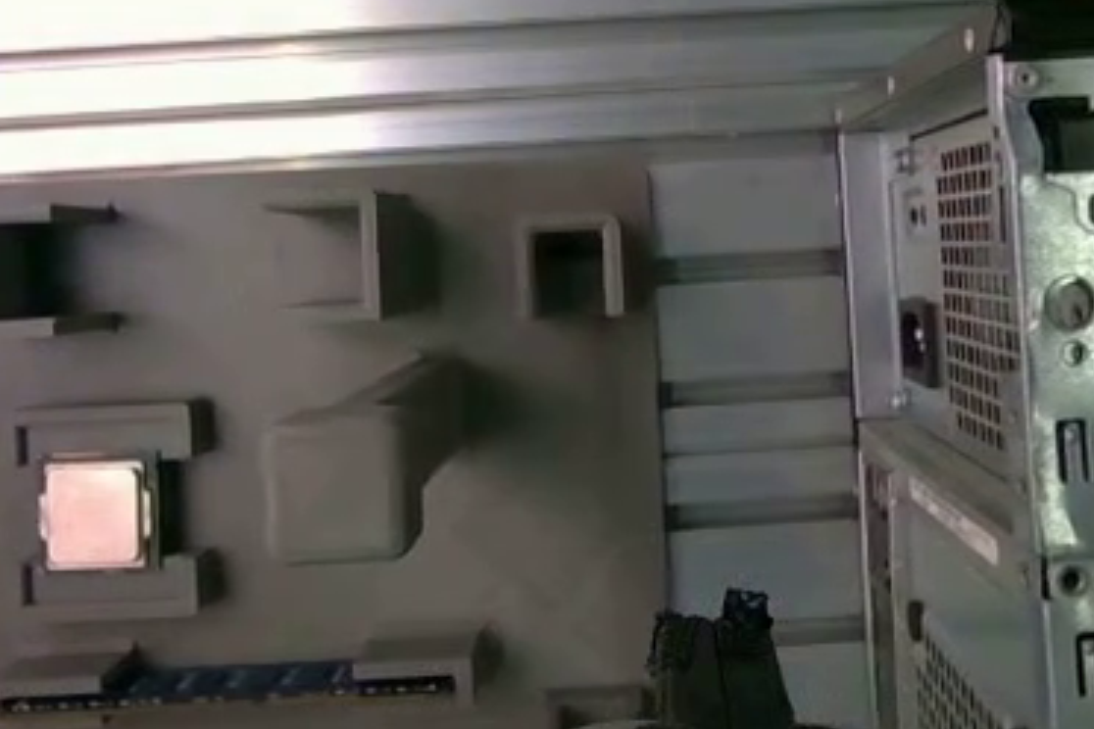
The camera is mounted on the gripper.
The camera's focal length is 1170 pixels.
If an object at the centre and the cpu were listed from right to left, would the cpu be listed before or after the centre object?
After.
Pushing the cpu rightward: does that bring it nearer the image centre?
Yes.
